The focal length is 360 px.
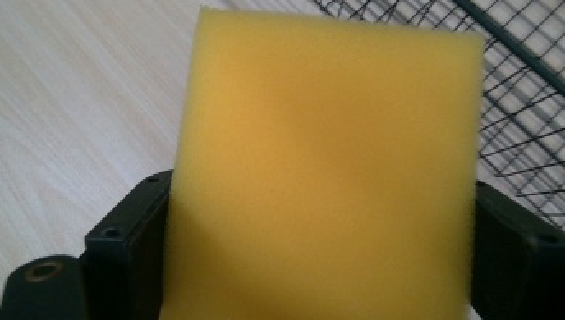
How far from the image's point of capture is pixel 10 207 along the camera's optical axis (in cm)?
19.5

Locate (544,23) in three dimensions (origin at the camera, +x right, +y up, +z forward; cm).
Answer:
(14.7, 7.6, 20.3)

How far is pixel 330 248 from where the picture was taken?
0.229 ft

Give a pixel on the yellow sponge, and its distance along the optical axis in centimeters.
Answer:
[321, 189], 7.0 centimeters

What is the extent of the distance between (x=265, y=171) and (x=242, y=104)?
0.047 ft

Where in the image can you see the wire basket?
(551, 66)

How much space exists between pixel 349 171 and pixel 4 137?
0.22m

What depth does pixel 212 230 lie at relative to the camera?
0.07 meters

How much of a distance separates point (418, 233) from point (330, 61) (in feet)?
0.12

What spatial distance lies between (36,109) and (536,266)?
241 mm

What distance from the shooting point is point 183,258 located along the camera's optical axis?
2.84 inches

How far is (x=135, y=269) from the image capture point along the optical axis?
63 mm

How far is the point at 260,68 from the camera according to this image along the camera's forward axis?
72 millimetres

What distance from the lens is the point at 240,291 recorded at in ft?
0.23

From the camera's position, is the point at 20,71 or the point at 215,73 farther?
the point at 20,71

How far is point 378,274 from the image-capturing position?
0.228 ft

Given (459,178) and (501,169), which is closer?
(459,178)

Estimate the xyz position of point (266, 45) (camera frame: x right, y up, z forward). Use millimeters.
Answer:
(-3, 23, 72)
